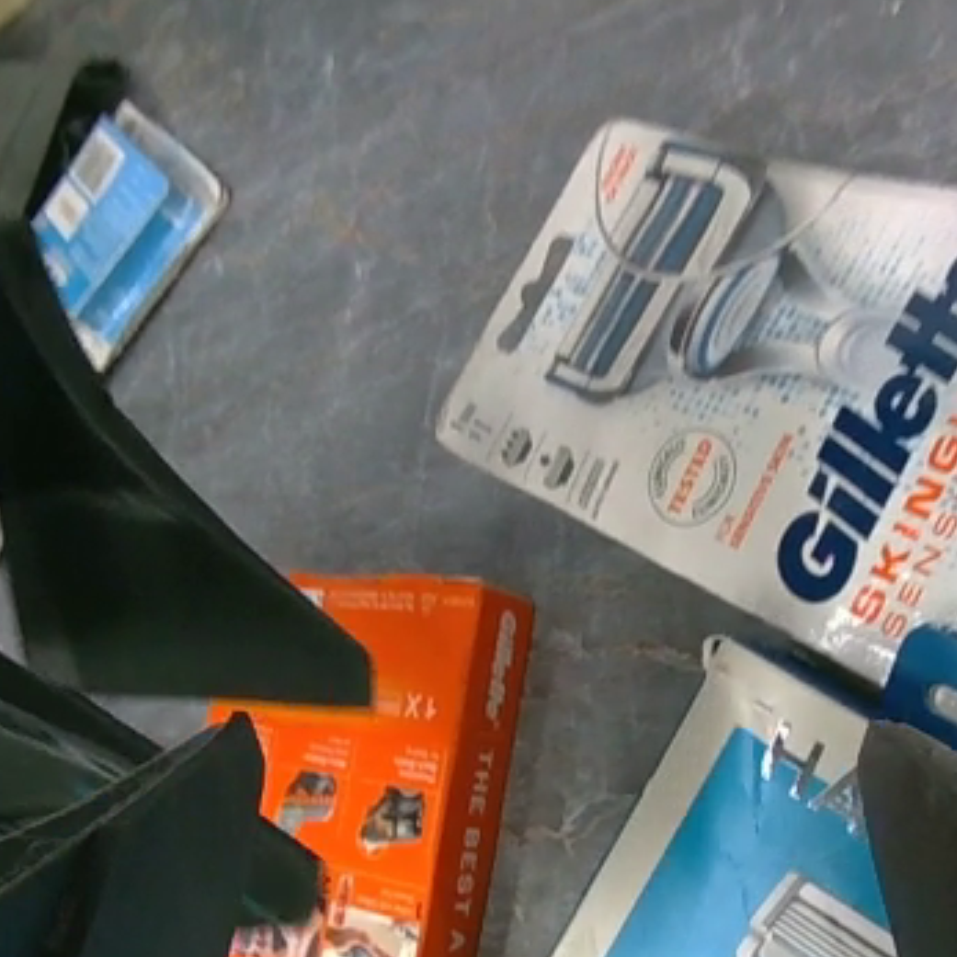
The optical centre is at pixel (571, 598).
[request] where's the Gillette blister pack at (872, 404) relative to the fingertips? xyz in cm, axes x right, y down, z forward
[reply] (6.7, -6.3, 8.2)
